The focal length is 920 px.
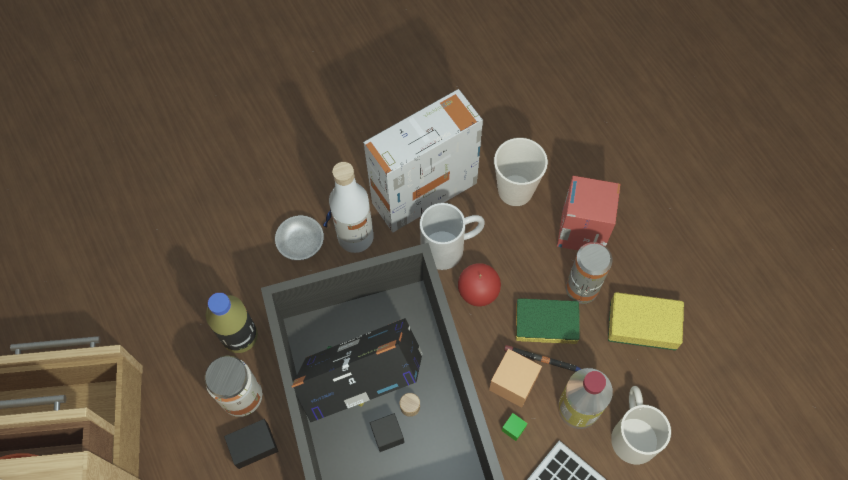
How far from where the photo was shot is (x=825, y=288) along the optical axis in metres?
1.484

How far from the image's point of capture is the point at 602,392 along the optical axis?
1281mm

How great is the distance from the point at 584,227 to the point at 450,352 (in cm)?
28.9

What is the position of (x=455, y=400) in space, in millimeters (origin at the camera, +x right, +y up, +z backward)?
(49, -247, -1413)

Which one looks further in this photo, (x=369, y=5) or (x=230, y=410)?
(x=369, y=5)

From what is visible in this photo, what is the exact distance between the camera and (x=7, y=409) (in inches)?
55.48

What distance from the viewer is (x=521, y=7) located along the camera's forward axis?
5.618ft

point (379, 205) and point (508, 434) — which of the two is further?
point (379, 205)

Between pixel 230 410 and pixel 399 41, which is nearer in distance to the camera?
pixel 230 410

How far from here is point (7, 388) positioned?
4.622 feet

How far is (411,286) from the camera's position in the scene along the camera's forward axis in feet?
4.884

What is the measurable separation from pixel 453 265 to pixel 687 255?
38.6 cm

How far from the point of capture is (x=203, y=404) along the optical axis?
1417 mm

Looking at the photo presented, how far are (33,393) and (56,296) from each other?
163 mm

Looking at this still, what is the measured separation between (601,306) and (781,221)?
0.345 m

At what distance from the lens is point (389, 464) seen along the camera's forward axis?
137.5 centimetres

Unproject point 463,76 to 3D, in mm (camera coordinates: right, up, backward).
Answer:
(71, 295, -1653)
